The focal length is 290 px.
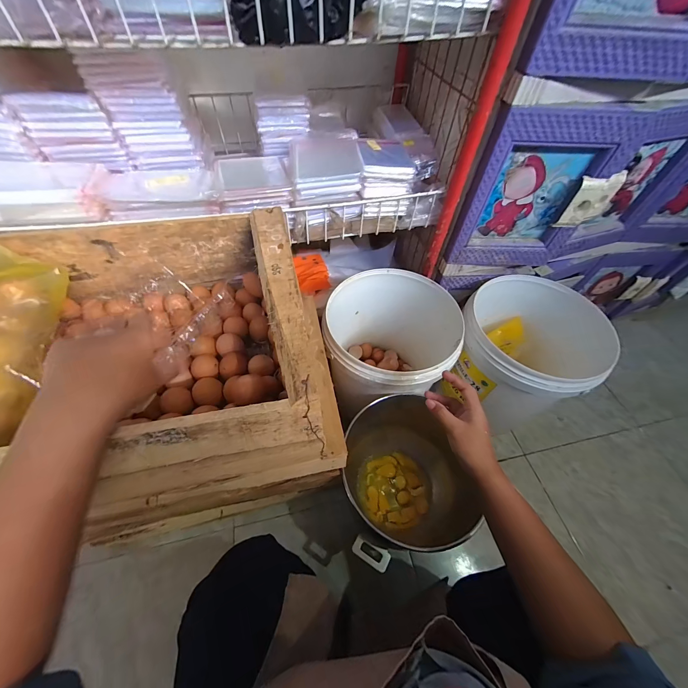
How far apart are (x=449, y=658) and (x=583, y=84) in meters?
0.768

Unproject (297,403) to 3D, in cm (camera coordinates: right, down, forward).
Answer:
(-4.7, 6.0, 29.5)

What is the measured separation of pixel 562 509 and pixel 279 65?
1251mm

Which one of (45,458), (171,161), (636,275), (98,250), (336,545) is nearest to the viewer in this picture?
(45,458)

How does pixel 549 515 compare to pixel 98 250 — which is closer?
pixel 98 250

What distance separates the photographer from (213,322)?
0.521 metres

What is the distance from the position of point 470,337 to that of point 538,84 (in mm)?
429

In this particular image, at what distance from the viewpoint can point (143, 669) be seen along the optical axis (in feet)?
1.874

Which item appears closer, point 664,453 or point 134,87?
point 134,87

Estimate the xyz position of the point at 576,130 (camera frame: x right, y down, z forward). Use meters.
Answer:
(0.388, -0.357, 0.485)

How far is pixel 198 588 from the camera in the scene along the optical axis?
38.2 centimetres

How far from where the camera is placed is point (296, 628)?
1.167 feet

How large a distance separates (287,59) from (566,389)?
0.905 m

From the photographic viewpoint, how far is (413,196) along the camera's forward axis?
23.26 inches

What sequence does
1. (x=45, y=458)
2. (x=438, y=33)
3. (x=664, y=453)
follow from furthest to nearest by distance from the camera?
(x=664, y=453)
(x=438, y=33)
(x=45, y=458)

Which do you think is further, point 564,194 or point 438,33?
point 564,194

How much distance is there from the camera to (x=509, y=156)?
52.5cm

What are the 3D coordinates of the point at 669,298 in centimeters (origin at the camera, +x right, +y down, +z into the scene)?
(125.0, -17.3, 111.8)

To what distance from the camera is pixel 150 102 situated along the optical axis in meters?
0.512

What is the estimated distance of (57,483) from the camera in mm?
198

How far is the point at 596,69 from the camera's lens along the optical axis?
1.385ft

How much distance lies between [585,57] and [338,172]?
0.378m

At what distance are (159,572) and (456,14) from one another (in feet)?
3.714
